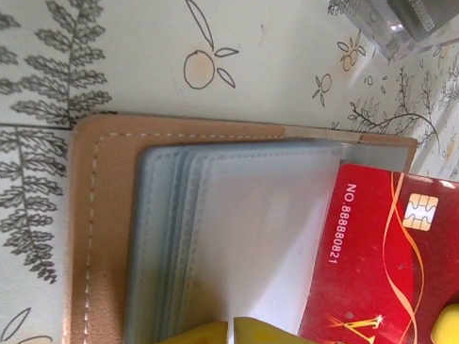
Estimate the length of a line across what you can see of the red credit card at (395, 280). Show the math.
Real span: about 4.5 cm
Edge pixels: (318, 252), (455, 302)
Apparent span = sqrt((455 - 318)^2 + (302 - 252)^2) = 146 px
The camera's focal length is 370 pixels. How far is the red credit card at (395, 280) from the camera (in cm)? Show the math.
Distance from the camera = focal length * real span / apparent span = 370 * 4.5 / 146 = 11.4 cm
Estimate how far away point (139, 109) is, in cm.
7.0
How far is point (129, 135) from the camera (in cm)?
6.6
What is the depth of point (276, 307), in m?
0.115
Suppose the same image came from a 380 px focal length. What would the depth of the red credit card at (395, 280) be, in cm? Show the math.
Distance from the camera = focal length * real span / apparent span = 380 * 4.5 / 146 = 11.7 cm
